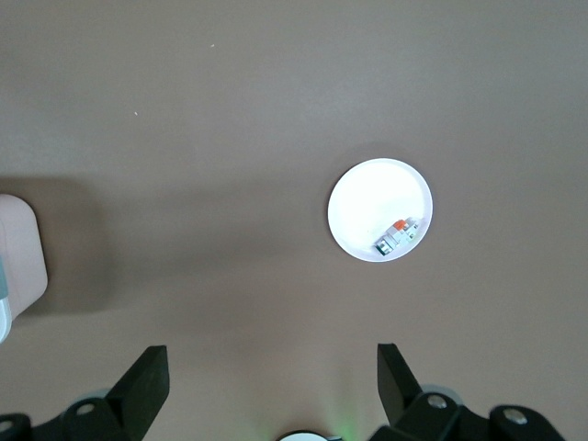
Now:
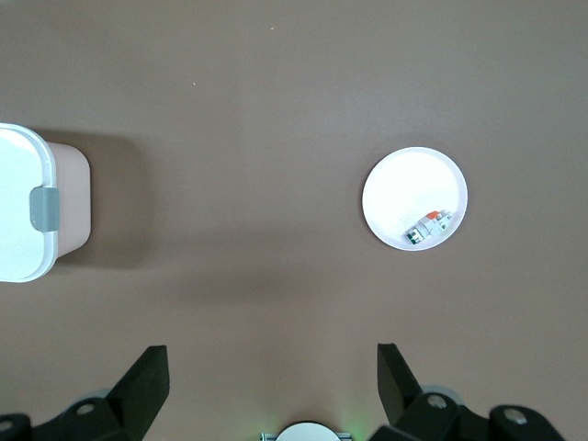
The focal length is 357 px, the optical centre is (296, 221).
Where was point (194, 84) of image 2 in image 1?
[135, 113]
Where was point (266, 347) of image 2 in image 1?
[249, 369]
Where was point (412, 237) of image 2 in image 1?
[381, 249]
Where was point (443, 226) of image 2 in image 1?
[410, 236]
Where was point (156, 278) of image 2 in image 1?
[126, 317]
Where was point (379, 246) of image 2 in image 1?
[350, 260]
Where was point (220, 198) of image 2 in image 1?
[181, 230]
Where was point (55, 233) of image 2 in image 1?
[5, 301]
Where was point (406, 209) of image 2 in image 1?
[373, 221]
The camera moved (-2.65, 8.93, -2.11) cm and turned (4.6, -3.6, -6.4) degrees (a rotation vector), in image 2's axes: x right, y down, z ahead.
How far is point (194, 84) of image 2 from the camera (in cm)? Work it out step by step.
Same point in image 1: (135, 113)
Lens distortion: small
With the camera's turn undone = (135, 113) rotated by (-4.6, 3.6, 6.4) degrees = (175, 131)
Disparity in y = 131 - 84 = 47 px
Pixels from centre = 131 - 221 = -90 px
Depth = (focal length * move down - pixels from centre * move ahead) / disparity = (357 * 8.93 - (-90) * (-2.11)) / 47 = (3188.01 - 189.9) / 47 = 2998.11 / 47 = 63.8 cm
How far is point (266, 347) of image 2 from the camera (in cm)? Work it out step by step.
Same point in image 1: (249, 369)
Lens distortion: small
With the camera's turn undone = (249, 369) rotated by (-4.6, 3.6, 6.4) degrees = (252, 397)
Disparity in y = 397 - 347 = 50 px
Pixels from centre = 397 - 221 = 176 px
Depth = (focal length * move down - pixels from centre * move ahead) / disparity = (357 * 8.93 - 176 * (-2.11)) / 50 = (3188.01 - (-371.36)) / 50 = 3559.37 / 50 = 71.2 cm
